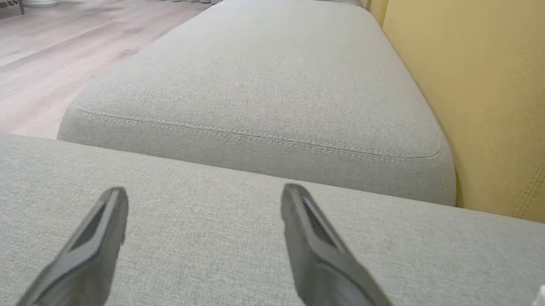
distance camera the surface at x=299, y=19 1.026 m
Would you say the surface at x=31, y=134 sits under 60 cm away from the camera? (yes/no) no
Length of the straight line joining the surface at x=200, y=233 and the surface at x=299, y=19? 0.883 m
